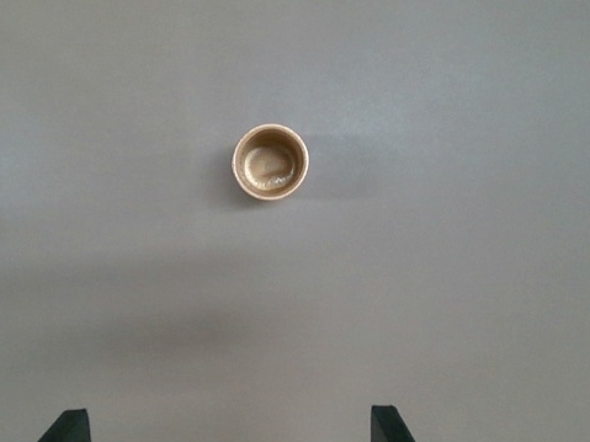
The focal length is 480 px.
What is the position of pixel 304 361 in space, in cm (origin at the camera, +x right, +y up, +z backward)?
(1.3, -19.6, -65.9)

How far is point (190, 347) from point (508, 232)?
0.459m

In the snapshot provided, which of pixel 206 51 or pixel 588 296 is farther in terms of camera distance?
pixel 588 296

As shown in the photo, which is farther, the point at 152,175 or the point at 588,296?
the point at 588,296

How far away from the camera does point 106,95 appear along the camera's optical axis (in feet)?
2.010

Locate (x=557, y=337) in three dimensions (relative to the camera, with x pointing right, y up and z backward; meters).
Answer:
(0.360, -0.162, -0.670)

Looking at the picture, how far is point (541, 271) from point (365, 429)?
12.81 inches

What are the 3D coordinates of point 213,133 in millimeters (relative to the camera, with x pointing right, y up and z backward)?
(-107, 114, -623)

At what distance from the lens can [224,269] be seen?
2.105ft

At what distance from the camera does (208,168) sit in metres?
0.627

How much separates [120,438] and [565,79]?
2.550ft

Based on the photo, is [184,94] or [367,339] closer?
[184,94]

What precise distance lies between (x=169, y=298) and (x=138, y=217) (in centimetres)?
11.9

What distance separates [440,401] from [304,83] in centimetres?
47.6

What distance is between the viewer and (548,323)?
66.8 cm

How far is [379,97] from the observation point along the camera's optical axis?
628 mm

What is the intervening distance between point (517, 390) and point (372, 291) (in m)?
0.253

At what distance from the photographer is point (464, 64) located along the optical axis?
2.062 feet

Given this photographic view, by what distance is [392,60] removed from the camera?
624 millimetres

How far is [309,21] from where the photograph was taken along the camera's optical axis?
61.5 cm

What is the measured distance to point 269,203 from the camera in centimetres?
63.6
